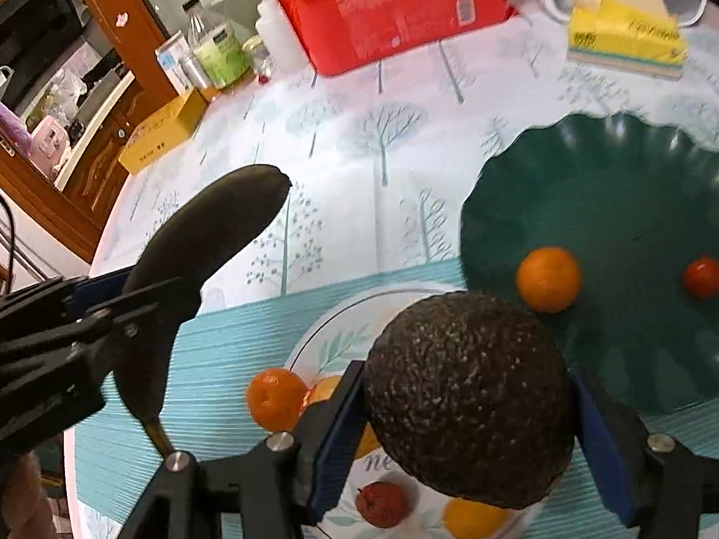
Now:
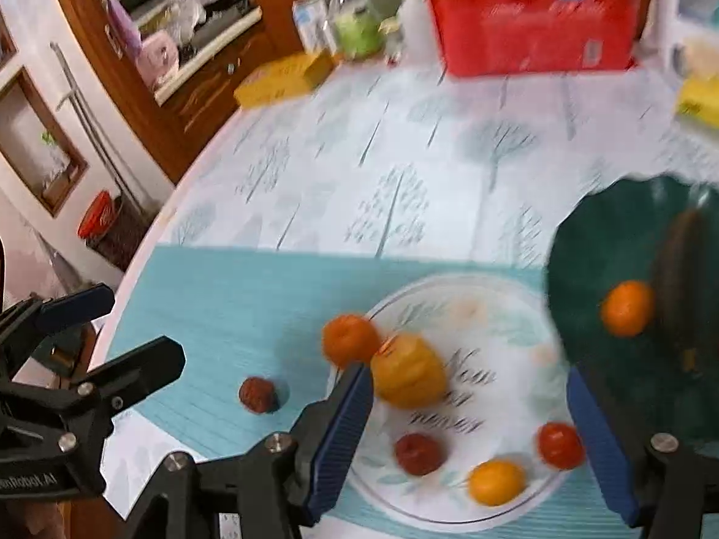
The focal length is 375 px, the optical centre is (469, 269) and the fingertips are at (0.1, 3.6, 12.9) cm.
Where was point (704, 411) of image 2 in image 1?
[686, 371]
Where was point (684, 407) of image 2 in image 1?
[662, 371]
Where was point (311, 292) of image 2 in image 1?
[227, 354]
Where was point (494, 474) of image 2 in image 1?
[472, 505]
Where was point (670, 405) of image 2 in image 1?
[646, 374]
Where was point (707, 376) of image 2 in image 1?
[678, 329]
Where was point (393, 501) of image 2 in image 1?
out of view
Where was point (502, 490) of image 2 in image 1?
[485, 519]
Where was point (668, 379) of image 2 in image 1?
[635, 344]
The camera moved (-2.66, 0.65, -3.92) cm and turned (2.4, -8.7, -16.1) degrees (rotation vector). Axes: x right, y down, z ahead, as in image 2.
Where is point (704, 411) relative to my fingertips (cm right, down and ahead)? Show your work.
Same point in image 1: (686, 371)
Lens distortion: too large to triangulate
Depth ≈ 21.0 cm
Right of the camera ≈ 16.4 cm
Down from the camera ≈ 9.9 cm
From the fingertips = (right, down, depth) - fingertips = (16.4, 9.9, 21.0) - (0.1, 3.6, 12.9) = (16.3, 6.3, 8.1) cm
Between the fingers? no
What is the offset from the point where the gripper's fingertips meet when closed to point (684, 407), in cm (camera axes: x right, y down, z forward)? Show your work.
Same point in image 1: (662, 371)
Lens distortion: too large to triangulate
Depth ≈ 21.8 cm
Right of the camera ≈ 15.0 cm
Down from the camera ≈ 9.6 cm
From the fingertips = (right, down, depth) - fingertips = (15.0, 9.6, 21.8) - (0.1, 3.6, 12.9) = (14.9, 6.0, 8.9) cm
Between the fingers? no
